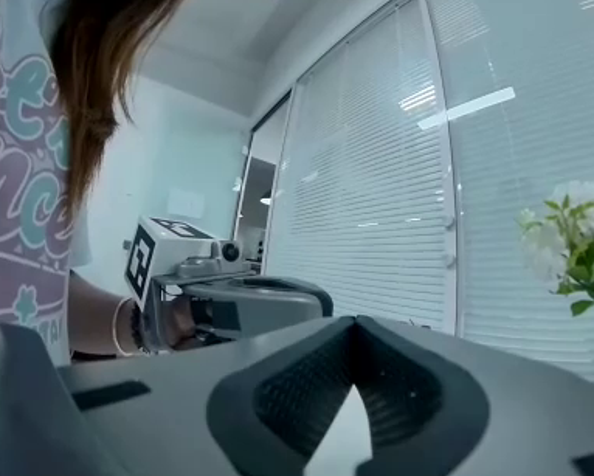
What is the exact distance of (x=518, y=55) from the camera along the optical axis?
32.9 centimetres

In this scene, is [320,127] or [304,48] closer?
[320,127]

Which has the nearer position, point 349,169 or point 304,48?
point 349,169

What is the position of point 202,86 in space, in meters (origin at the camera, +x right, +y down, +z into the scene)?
(-1.087, -1.570, 2.206)

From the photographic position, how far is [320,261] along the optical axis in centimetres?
100.3

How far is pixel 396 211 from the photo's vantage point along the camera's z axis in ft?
2.242

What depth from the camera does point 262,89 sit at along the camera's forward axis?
91.28 inches

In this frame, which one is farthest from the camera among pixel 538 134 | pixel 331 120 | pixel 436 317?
pixel 331 120

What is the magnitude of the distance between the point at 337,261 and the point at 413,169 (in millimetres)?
450

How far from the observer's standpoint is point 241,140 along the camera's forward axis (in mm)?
2357

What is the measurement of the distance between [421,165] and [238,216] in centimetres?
191.9

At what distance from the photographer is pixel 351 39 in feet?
3.418

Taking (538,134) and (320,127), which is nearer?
(538,134)

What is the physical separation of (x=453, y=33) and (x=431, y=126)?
0.393 meters

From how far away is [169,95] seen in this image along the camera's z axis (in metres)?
2.074

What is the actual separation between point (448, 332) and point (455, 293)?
100 millimetres

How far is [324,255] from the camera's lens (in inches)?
38.61

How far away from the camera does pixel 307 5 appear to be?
1.657m

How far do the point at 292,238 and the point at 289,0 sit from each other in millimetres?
2279

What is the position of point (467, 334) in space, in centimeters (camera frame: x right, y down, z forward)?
(39.4, 24.7, 45.0)

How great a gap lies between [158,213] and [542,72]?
8.302ft

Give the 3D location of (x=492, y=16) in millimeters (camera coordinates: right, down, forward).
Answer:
(580, -710, 372)

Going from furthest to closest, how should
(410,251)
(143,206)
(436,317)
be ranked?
(143,206), (410,251), (436,317)
